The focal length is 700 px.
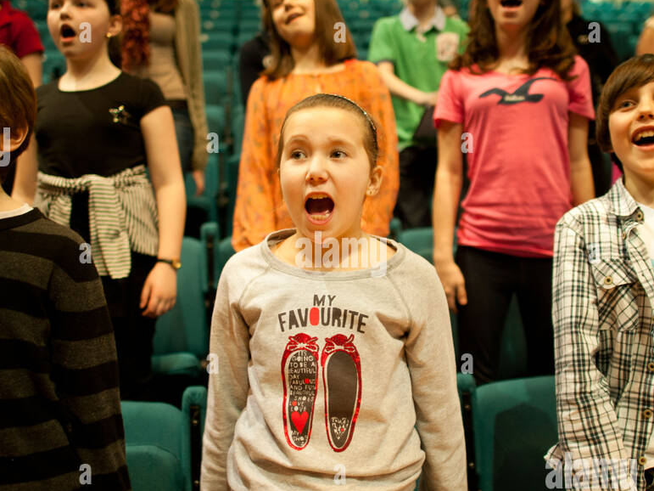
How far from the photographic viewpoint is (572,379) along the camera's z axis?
1204mm

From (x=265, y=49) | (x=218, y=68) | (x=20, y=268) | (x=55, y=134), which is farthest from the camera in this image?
(x=218, y=68)

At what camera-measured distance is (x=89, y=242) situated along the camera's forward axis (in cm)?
160

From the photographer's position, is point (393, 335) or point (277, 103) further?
point (277, 103)

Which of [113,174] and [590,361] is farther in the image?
[113,174]

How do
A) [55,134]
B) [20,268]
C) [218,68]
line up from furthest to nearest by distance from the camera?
[218,68]
[55,134]
[20,268]

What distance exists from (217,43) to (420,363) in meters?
5.85

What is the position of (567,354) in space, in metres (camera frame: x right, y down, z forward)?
(0.42, 0.19, 1.22)

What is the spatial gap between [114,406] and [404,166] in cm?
174

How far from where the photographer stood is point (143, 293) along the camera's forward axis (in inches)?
62.8

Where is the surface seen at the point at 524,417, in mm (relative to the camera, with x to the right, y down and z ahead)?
(434, 377, 1514)

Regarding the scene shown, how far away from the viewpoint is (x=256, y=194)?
1.80m

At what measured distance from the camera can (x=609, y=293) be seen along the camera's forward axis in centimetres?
126

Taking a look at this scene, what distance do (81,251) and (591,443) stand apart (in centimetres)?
90

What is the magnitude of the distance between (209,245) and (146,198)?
0.70 meters

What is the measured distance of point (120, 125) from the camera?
1.65m

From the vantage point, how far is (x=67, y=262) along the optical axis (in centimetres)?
109

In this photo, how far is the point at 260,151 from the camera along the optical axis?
6.10ft

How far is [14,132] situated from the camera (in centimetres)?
117

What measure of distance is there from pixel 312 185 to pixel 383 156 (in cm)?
71

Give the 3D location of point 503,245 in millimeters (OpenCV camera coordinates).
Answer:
(437, 0, 1737)

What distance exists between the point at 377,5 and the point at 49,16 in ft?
24.9

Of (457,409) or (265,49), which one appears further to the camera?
(265,49)
